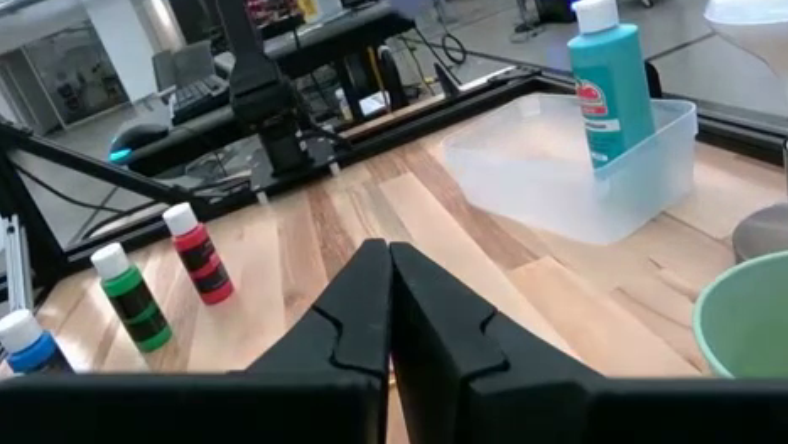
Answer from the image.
The pale green plastic cup — how much sideways and how much up or down to line up (inches)? A rough figure will do. Digits only. Count left and down as positive.
-6, +2
Along the approach axis only, how far from the fingertips to the cyan bottle near (604,48) (inches)? A rough figure will do. Digits only.
12
Shift the hand to face the cyan bottle near (604,48): how much over and up or down (inches)? A rough figure will do. Digits only. Positive means left and down.
-7, +0
If the gripper moves 4.5 in in the direction it points, is it still short of the pale green plastic cup, or not?
no
